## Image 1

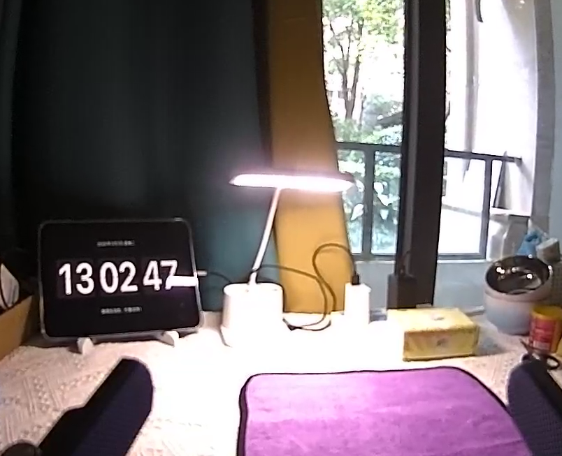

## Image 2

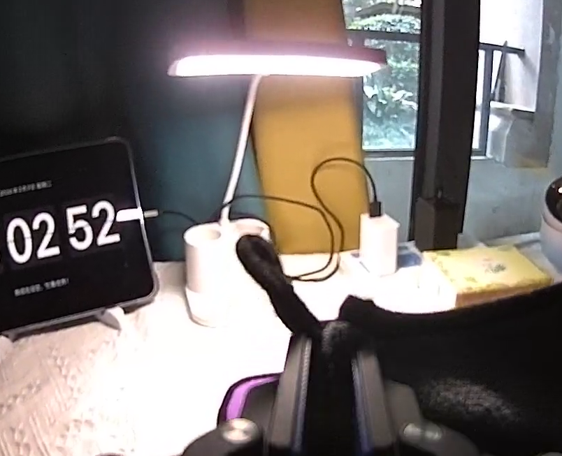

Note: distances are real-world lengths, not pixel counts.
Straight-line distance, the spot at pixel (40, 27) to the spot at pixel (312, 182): 0.36 m.
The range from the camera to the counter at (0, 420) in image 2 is 0.27 m.
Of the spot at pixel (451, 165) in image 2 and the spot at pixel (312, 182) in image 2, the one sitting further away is the spot at pixel (451, 165) in image 2.
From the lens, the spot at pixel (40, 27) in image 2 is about 0.38 m away.
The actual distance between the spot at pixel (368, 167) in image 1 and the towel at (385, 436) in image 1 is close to 2.31 m.
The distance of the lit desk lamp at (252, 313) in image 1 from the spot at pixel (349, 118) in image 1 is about 2.05 m.
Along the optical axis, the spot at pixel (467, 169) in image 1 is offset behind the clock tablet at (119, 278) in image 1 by 1.96 m.
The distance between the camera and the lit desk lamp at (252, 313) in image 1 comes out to 0.65 m.
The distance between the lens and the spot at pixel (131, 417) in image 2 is 0.30 m.
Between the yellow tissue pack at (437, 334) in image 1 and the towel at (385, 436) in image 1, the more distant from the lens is the yellow tissue pack.
